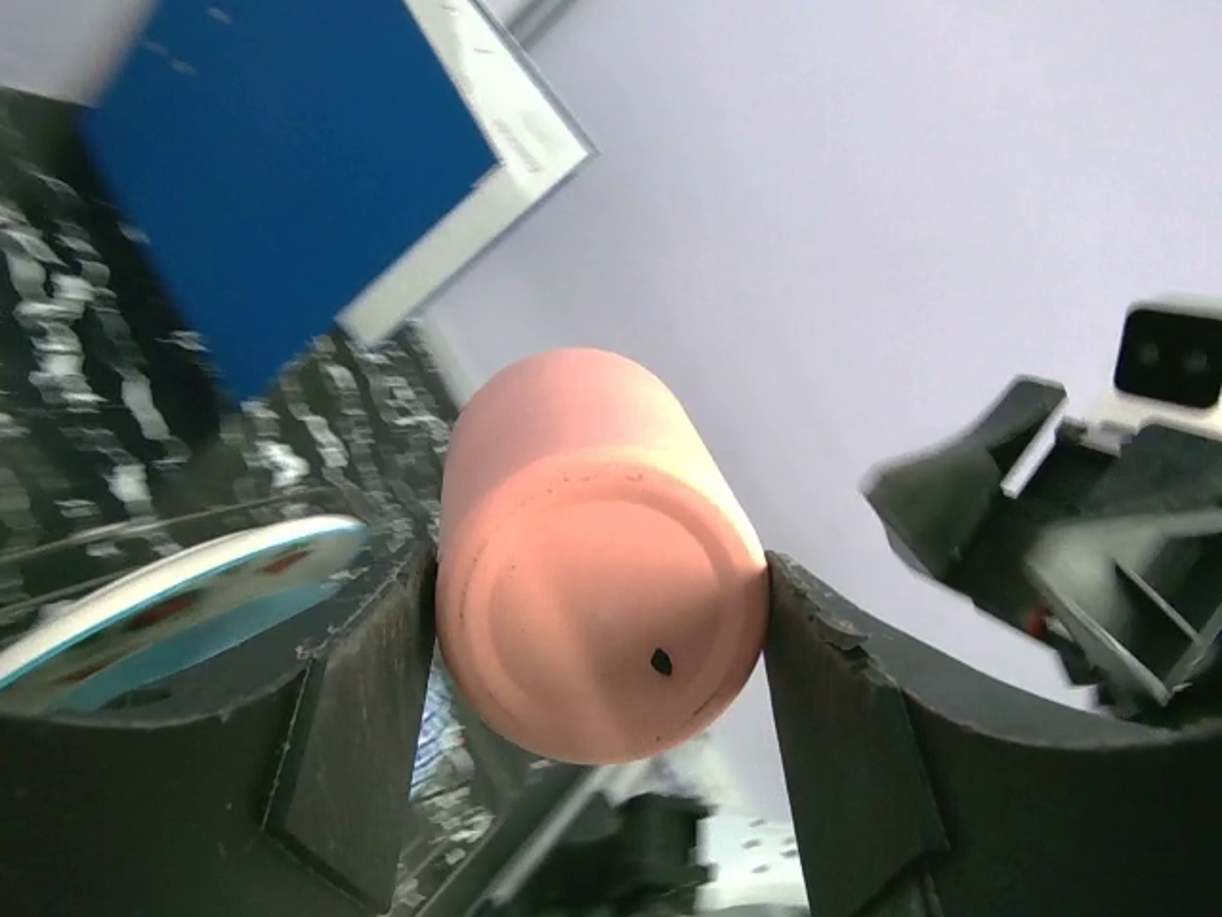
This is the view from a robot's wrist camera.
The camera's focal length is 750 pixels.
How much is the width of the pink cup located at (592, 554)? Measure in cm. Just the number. 5.7
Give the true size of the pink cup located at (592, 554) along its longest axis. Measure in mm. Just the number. 90
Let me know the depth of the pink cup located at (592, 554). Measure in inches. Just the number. 5.0
